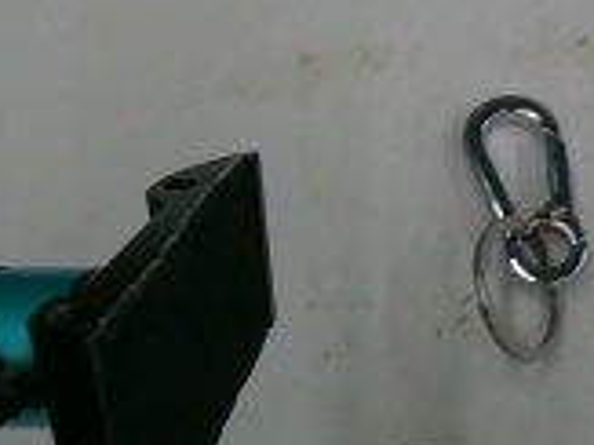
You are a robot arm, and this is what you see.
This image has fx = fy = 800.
Q: What's the camera's distance to the clip seen at <522, 220>? No need to be exact. Answer in a sentence.
A: From the look of it, the clip seen at <522, 220> is 174 mm from the camera.
Q: What's the camera's distance to pixel <169, 71>? No need to be exact. Answer in a sentence.
A: From the look of it, pixel <169, 71> is 202 mm from the camera.
Q: What's the camera's distance to pixel <81, 56>? No need to be exact. Answer in a sentence.
A: From the look of it, pixel <81, 56> is 206 mm from the camera.
Q: What's the camera's distance to pixel <231, 38>? No need to be exact. Answer in a sentence.
A: From the look of it, pixel <231, 38> is 203 mm from the camera.
Q: What's the camera's distance to pixel <544, 96>? No need to be exact. Answer in a sentence.
A: From the look of it, pixel <544, 96> is 185 mm from the camera.
Q: What's the camera's distance to pixel <209, 71>? No need to be exact. Answer in a sentence.
A: From the look of it, pixel <209, 71> is 200 mm from the camera.
Q: Which one is more distant from the lens: pixel <592, 388> or pixel <227, 384>? Answer in a sentence.
A: Checking pixel <592, 388> against pixel <227, 384>, the farther from the camera turns out to be pixel <592, 388>.
Q: how far apart pixel <81, 56> and the clip seen at <522, 220>
No need to be exact. Answer in a sentence.
A: Pixel <81, 56> and the clip seen at <522, 220> sit about 114 mm from each other.
